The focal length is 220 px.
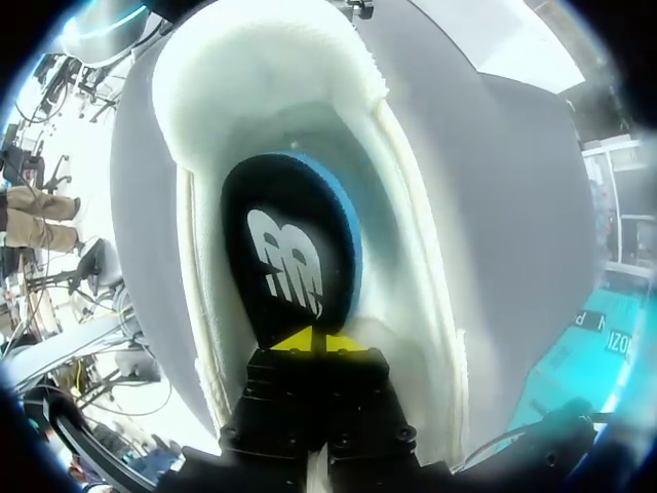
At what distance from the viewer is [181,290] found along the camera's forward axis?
0.138 metres

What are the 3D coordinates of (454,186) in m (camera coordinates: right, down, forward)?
(0.098, -0.046, 0.134)

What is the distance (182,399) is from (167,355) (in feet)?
0.184

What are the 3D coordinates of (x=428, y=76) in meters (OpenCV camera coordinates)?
(0.093, -0.151, 0.127)

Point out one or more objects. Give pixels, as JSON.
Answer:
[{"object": "insole", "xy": [292, 258]}]

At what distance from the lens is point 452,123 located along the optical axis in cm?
13.0

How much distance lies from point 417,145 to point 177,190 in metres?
0.179

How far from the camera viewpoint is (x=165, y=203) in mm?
134

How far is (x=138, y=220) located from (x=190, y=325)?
0.328 ft

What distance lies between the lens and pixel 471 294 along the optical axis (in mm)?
140

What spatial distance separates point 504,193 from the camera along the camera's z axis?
5.28 inches

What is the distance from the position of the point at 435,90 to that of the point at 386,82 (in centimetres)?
4.6

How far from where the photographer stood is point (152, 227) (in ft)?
0.442

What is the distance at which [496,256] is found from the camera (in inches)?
5.44

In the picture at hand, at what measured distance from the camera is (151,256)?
0.136m
